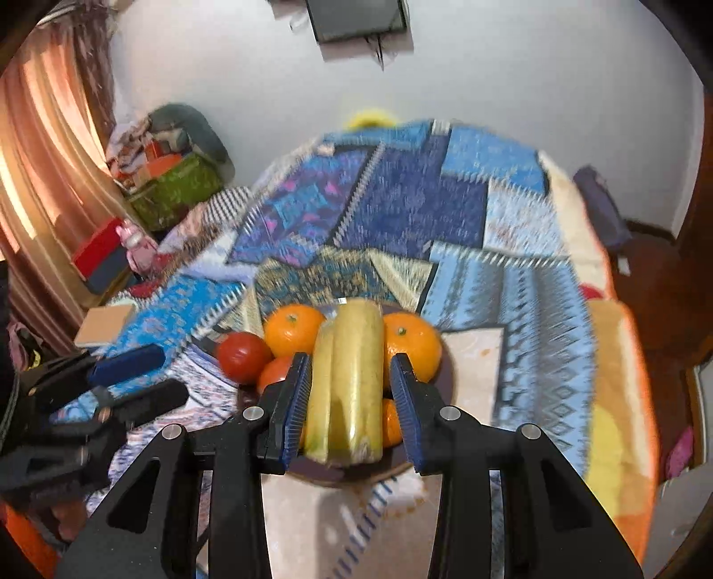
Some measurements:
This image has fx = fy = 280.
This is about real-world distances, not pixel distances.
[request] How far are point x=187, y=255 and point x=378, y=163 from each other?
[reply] about 665 millimeters
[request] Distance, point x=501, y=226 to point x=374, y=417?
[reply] about 318 millimeters
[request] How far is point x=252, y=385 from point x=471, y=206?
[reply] about 366 millimeters
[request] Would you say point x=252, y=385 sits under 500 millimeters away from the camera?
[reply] yes
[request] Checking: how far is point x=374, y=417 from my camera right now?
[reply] about 148 millimeters
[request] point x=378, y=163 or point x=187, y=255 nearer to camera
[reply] point x=378, y=163
